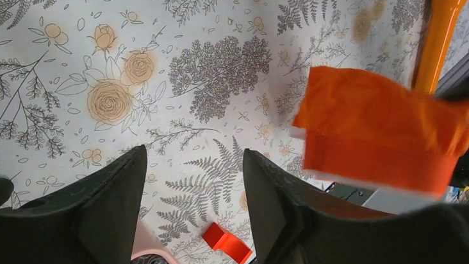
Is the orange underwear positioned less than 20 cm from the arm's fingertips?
yes

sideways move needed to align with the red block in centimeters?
3.9 cm right

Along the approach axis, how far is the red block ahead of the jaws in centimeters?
3.2 cm

